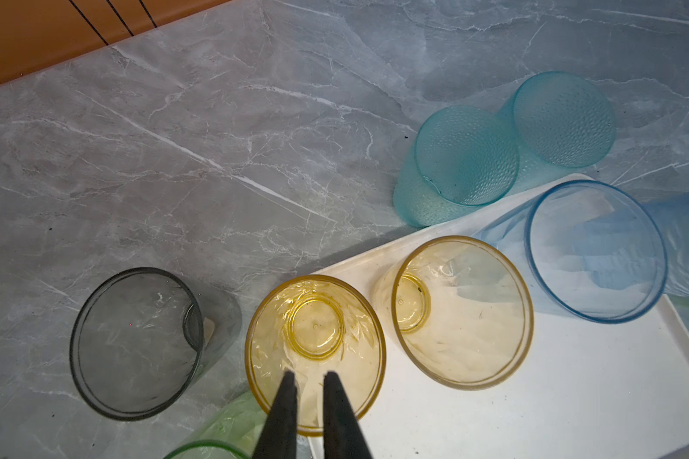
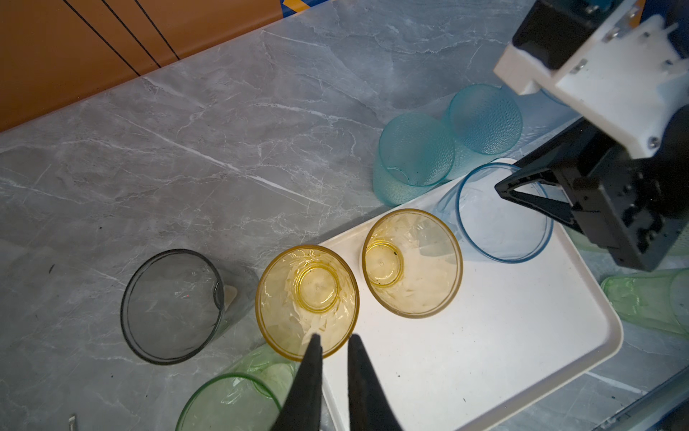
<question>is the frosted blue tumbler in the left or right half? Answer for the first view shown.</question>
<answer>right</answer>
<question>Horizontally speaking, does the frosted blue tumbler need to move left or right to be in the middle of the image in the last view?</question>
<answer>left</answer>
